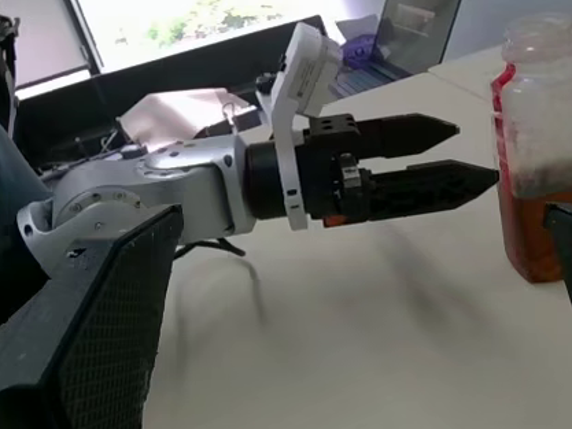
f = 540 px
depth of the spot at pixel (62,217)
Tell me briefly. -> Roughly 29 cm from the viewpoint.
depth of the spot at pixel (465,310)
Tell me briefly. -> Roughly 33 cm from the viewpoint.
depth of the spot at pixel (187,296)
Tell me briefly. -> Roughly 41 cm from the viewpoint.
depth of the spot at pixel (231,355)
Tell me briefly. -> Roughly 34 cm from the viewpoint.
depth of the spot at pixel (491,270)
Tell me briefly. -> Roughly 35 cm from the viewpoint.
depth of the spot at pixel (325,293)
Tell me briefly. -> Roughly 37 cm from the viewpoint.
